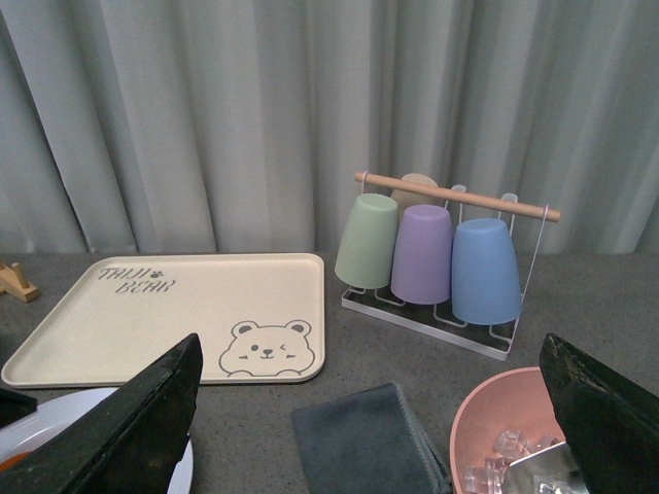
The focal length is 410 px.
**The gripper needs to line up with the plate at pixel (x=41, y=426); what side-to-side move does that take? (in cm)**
29.0 cm left

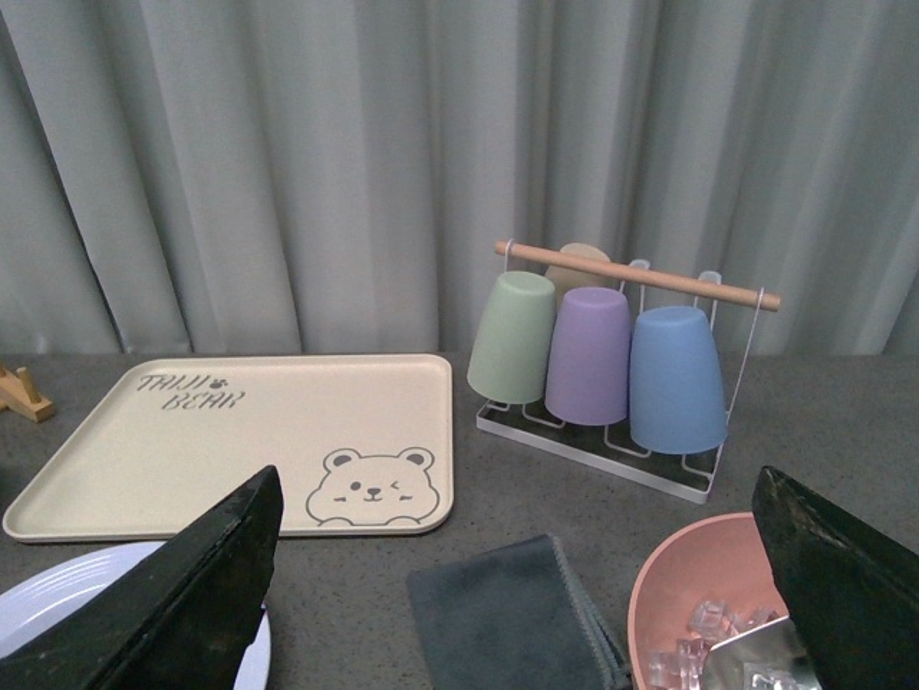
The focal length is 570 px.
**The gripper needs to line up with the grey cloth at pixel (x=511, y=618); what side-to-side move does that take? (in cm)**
2.7 cm right

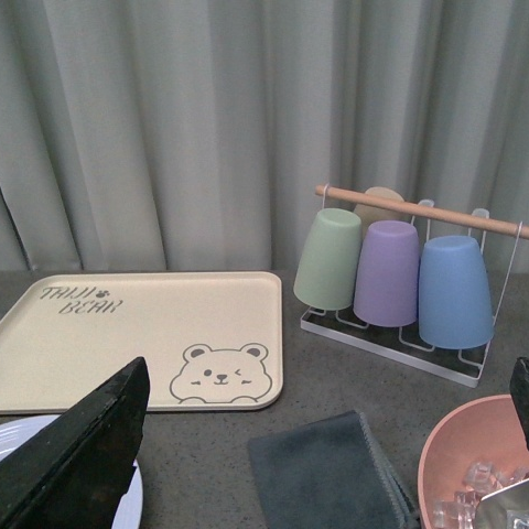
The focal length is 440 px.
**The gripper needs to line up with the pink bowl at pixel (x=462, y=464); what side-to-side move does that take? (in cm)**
13.8 cm right

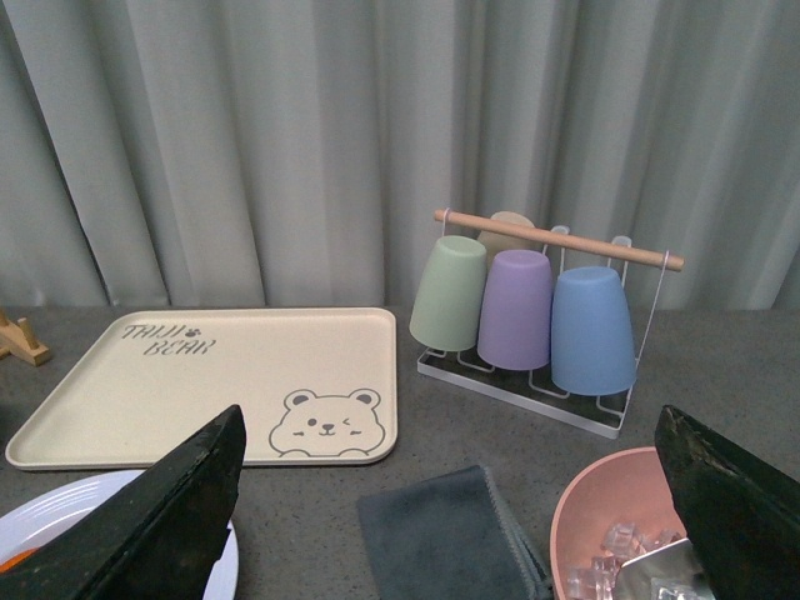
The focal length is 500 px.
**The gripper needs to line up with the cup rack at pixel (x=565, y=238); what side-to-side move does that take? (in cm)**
15.6 cm right

